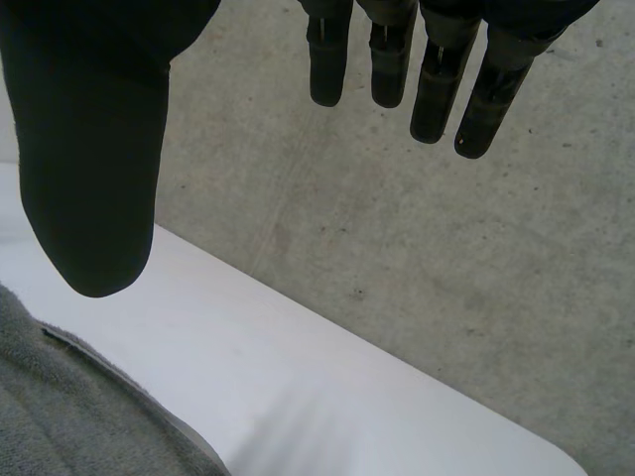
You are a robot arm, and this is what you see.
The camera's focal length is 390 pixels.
Checking: how far is pixel [155, 256] from my camera right now? 68.3 cm
What distance is there between pixel [36, 380] and pixel [270, 30]? 66.1 cm
depth from camera for pixel [99, 439] 29.9 cm
From where this photo was taken, how far away is pixel [36, 380]? 31.7 cm
